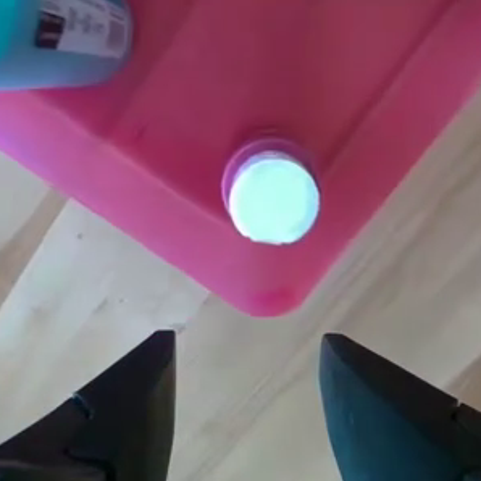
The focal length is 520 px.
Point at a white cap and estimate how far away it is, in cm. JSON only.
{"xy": [271, 199], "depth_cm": 15.6}
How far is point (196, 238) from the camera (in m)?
0.22
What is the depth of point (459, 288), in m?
0.26
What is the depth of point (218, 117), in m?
0.25
